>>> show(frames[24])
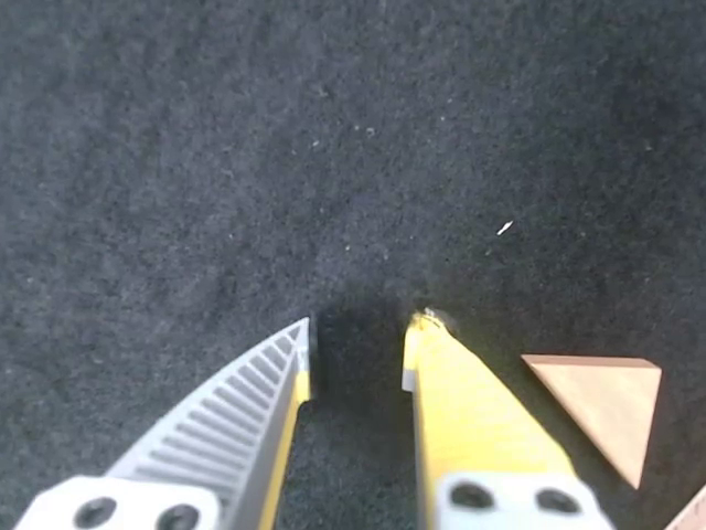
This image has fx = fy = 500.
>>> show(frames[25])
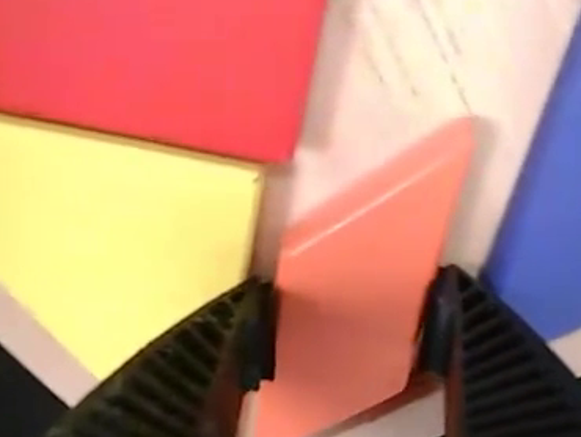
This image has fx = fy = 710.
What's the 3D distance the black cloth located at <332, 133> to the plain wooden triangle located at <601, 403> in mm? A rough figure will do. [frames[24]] Going straight from the black cloth located at <332, 133> to the plain wooden triangle located at <601, 403> covers 95 millimeters.
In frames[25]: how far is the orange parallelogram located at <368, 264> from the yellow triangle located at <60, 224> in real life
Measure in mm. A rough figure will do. The distance of the yellow triangle located at <60, 224> from the orange parallelogram located at <368, 264> is about 49 millimeters.
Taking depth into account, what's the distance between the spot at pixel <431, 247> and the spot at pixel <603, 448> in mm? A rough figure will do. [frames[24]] The 3D distance between the spot at pixel <431, 247> and the spot at pixel <603, 448> comes to 70 millimeters.
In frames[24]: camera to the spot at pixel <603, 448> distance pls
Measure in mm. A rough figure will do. The distance between the lens and the spot at pixel <603, 448> is 131 millimeters.
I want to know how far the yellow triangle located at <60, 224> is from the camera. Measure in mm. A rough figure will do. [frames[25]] The camera sees the yellow triangle located at <60, 224> at a depth of 113 millimeters.
